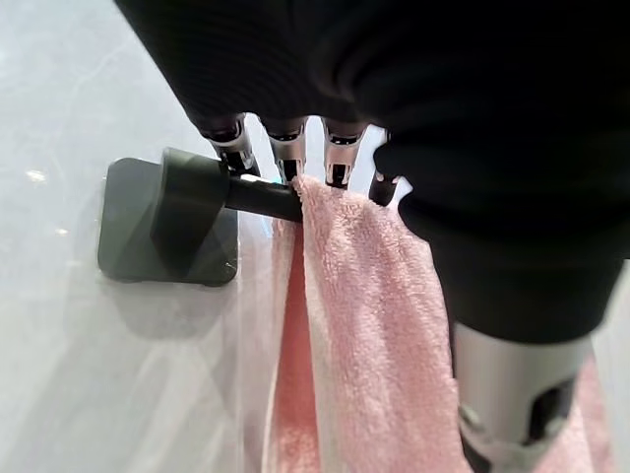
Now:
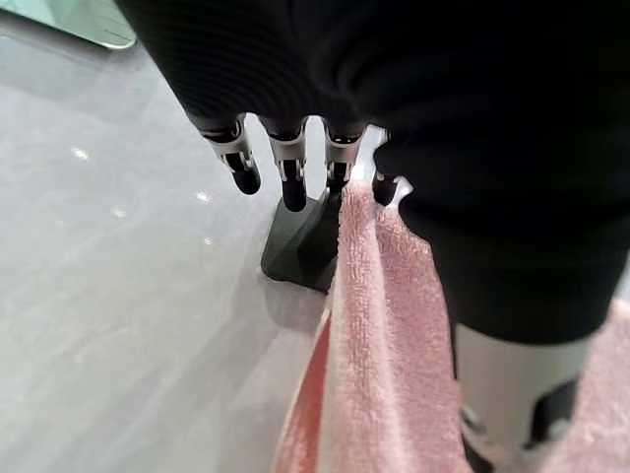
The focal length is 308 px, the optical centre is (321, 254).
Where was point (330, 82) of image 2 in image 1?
on the gripper
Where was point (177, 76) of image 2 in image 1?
on the gripper
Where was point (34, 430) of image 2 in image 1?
out of view
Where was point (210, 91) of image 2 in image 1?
on the gripper
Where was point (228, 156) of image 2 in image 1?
on the gripper
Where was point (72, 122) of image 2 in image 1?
out of view
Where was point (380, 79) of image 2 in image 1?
on the gripper
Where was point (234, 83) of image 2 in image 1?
on the gripper
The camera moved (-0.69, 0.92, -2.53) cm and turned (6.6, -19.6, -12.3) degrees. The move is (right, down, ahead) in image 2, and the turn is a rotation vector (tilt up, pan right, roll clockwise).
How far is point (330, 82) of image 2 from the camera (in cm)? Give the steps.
In image 1: it moves with the camera, so can't triangulate
Depth ≈ 6.0 cm
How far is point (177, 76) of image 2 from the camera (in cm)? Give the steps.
In image 1: it moves with the camera, so can't triangulate
Depth ≈ 7.6 cm
